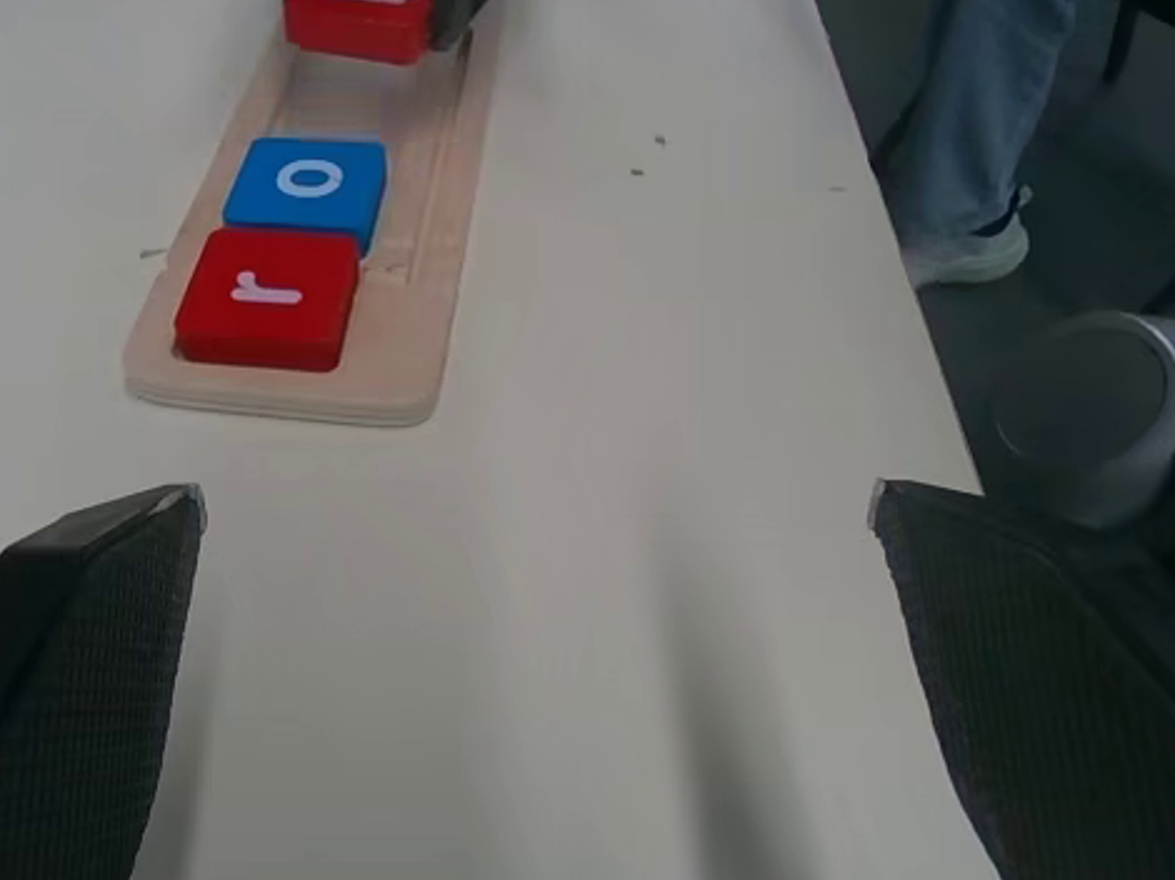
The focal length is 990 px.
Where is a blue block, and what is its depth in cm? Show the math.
Position in the image: (296, 183)
Edge pixels: (240, 171), (382, 201)
Apparent span = √((382 − 240)² + (201 − 171)²) = 145 px
Real span ≈ 3.3 cm
Depth = focal length × real span ÷ apparent span = 990 × 3.3 ÷ 145 = 22.5 cm
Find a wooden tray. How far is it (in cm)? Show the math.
Position in the image: (423, 111)
Edge pixels: (206, 182), (469, 228)
Apparent span = √((469 − 206)² + (228 − 182)²) = 267 px
Real span ≈ 6.4 cm
Depth = focal length × real span ÷ apparent span = 990 × 6.4 ÷ 267 = 23.7 cm
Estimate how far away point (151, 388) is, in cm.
19.2
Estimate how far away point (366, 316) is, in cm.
20.5
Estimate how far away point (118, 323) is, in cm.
20.5
